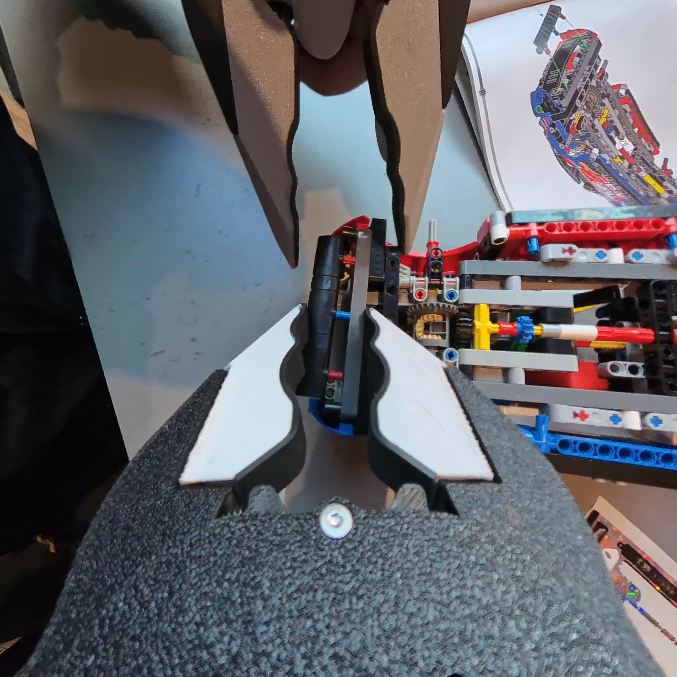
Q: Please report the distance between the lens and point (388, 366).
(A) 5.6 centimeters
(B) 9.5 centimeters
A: B
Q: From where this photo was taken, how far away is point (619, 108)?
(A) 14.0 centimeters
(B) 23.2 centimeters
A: B
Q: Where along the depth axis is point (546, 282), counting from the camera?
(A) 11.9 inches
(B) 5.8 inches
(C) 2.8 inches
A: B
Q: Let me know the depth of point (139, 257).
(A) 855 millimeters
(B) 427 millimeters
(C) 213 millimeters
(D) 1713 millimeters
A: C
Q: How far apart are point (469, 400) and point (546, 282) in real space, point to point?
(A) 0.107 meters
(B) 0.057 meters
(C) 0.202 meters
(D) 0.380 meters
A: A
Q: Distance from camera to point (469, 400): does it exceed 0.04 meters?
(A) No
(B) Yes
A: B
